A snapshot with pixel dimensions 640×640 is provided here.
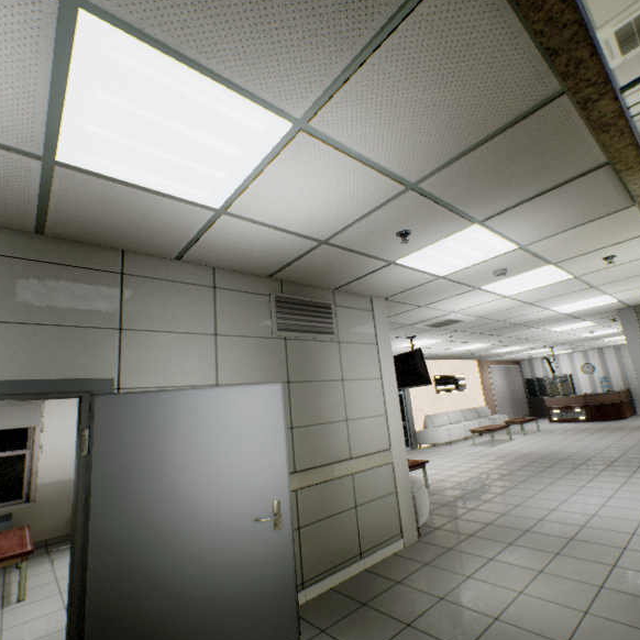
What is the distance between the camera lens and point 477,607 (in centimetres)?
293

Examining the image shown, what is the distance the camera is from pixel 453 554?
395 centimetres

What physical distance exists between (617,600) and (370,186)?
391 cm

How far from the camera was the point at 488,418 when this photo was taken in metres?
14.9

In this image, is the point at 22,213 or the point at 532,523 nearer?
the point at 22,213

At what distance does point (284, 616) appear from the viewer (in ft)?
8.97

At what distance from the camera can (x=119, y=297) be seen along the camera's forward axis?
301 centimetres

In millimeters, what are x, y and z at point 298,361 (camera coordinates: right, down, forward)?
(-240, 474, 4019)

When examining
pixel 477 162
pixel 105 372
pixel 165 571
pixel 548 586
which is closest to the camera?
pixel 477 162

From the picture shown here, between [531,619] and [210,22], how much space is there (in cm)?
431

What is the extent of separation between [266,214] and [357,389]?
8.56ft

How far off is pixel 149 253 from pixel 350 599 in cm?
372

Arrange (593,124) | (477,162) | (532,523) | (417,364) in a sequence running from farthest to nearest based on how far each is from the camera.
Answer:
(417,364), (532,523), (477,162), (593,124)

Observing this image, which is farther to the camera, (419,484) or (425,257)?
(419,484)

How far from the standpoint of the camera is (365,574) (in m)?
3.73

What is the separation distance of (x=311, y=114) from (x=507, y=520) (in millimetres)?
5551

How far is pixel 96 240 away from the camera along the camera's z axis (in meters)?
2.90

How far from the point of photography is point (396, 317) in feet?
21.4

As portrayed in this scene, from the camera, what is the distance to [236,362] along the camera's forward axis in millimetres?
3538

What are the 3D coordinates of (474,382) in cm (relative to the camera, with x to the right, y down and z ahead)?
(735, 296, 1643)

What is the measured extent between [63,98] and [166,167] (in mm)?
556

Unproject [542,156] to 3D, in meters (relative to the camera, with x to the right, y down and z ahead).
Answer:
(1.50, -1.09, 2.34)

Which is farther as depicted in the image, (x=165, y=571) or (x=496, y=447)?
(x=496, y=447)
